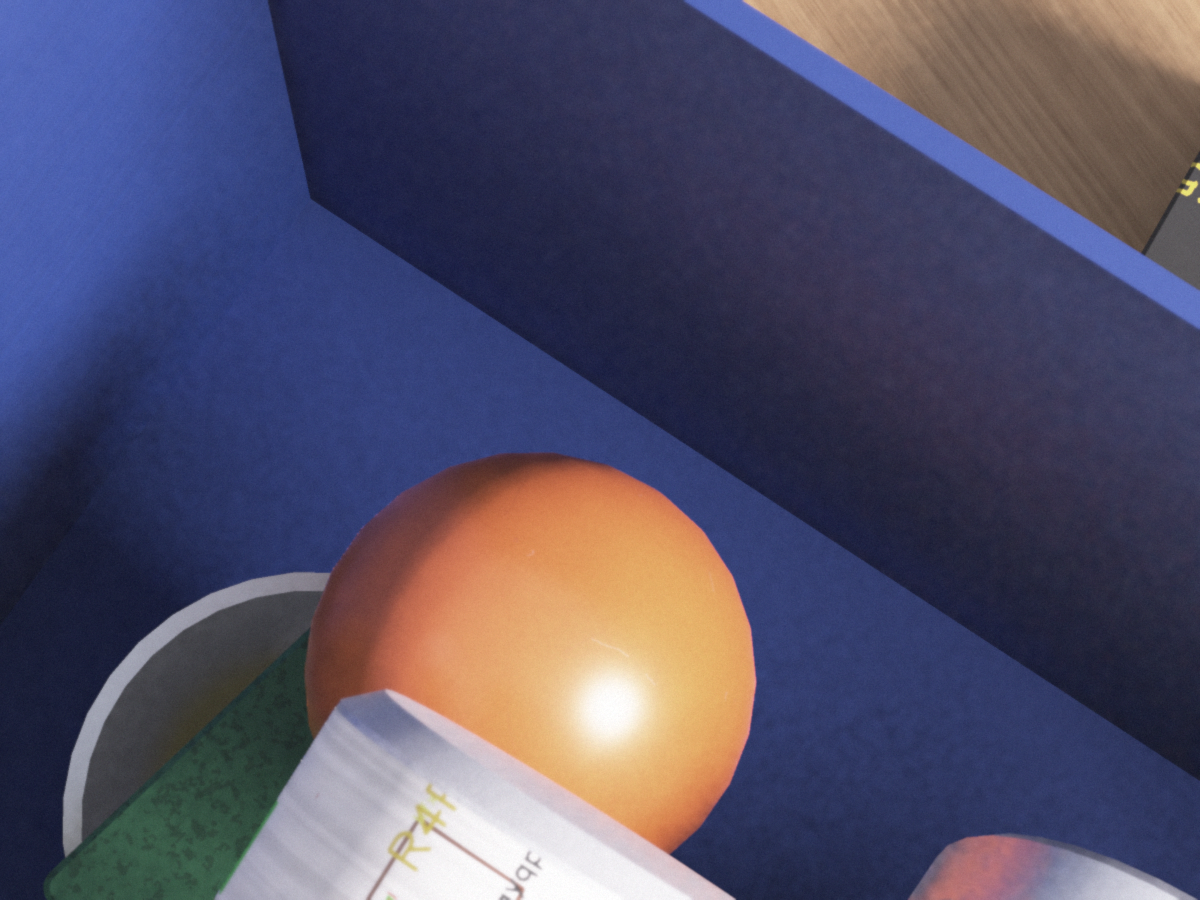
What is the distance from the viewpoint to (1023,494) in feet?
2.016

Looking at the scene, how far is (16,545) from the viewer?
0.689 meters

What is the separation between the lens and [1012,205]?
0.504 meters

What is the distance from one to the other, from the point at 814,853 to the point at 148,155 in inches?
6.98

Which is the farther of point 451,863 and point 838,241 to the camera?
point 838,241

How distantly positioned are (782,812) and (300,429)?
11.0 cm

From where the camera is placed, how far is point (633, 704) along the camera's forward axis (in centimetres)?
56.6

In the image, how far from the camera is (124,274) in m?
0.650

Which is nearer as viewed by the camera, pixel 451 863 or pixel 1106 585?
pixel 451 863

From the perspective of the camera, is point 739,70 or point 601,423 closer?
point 739,70

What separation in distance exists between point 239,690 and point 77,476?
55 mm

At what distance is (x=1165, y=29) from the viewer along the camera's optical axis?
74.3 cm

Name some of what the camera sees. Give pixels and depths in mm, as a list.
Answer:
- ball (551,632): 564 mm

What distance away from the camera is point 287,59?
0.655 meters

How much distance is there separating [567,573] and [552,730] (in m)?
0.022

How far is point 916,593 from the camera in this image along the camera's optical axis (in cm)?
71.2

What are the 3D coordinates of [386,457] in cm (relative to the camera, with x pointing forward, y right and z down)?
(71.9, -3.8, 0.1)

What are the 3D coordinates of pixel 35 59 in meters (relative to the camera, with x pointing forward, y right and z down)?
(0.547, -0.077, -0.053)
